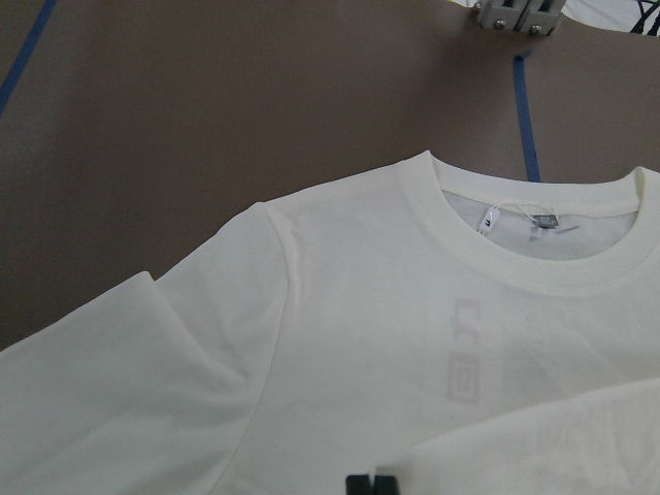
<question>In this photo, does point <213, 76> lie less than 20cm from the point the shot was taken from? Return a boolean.</question>
<answer>False</answer>
<question>Depth to point <125, 345>, please. Report lengths in cm.</question>
<answer>27.6</answer>
<question>How far does the camera sit from point <286, 157> (cm)?</question>
<answer>34.7</answer>
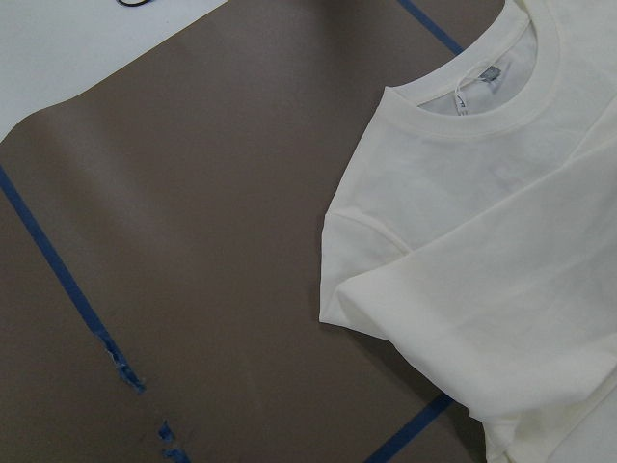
<question>In this photo, does point <77, 74> lie less than 92cm from the point the shot was taken from? Return a boolean.</question>
<answer>True</answer>
<question>Depth to point <384, 292>, please. Report lengths in cm.</question>
<answer>34.8</answer>
<question>How far does the camera sit from point <79, 368> (cm)?</question>
<answer>34.1</answer>
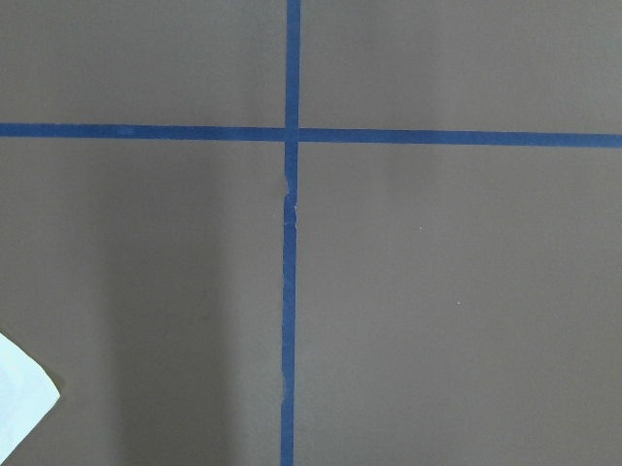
<question>In this photo, does point <595, 65> lie less than 44cm from the point the shot was taken from? Return a boolean.</question>
<answer>True</answer>
<question>Depth to point <143, 157>, please. Report lengths in cm.</question>
<answer>32.9</answer>
<question>How far does the camera sit from point <231, 297> (cm)?</question>
<answer>33.8</answer>
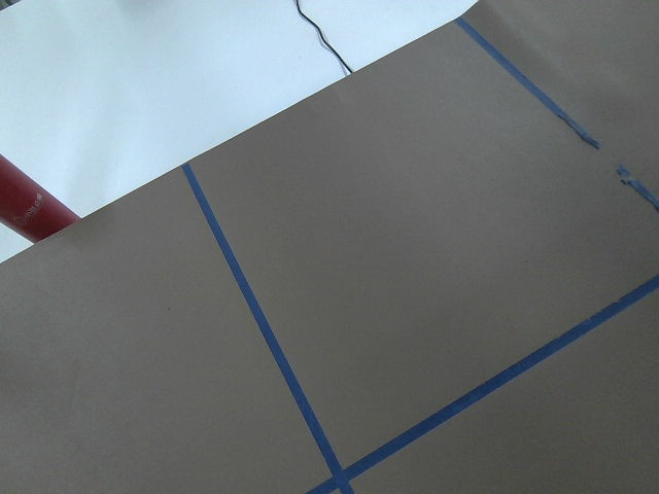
<question>In this photo, does point <337, 356> lie less than 60cm from the point the shot was taken from? Return a boolean.</question>
<answer>True</answer>
<question>Depth to point <200, 160>, please. Report lengths in cm.</question>
<answer>59.2</answer>
<question>How far does the camera sit from point <642, 41> (cm)?</question>
<answer>56.7</answer>
